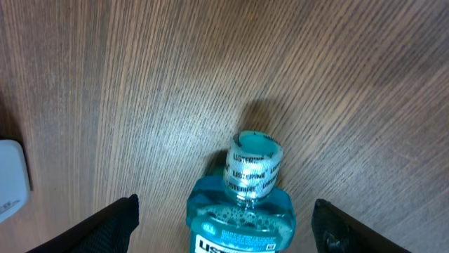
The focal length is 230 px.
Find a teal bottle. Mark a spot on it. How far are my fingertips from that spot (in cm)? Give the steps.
Where the fingertips would meet: at (221, 209), depth: about 9.5 cm
Teal bottle: at (240, 218), depth: about 14.0 cm
Ahead = object depth - fingertip depth = 14.0 - 9.5 = 4.5 cm
Right of the fingertips: about 1.2 cm
Down from the fingertips: about 2.2 cm
Straight-line distance = sqrt(ahead^2 + right^2 + down^2) = sqrt(4.5^2 + 1.2^2 + 2.2^2) = 5.2 cm
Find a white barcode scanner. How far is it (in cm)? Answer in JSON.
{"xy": [15, 183], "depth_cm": 19.9}
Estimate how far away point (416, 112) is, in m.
0.127
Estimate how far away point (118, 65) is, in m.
0.143
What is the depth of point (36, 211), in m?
0.242
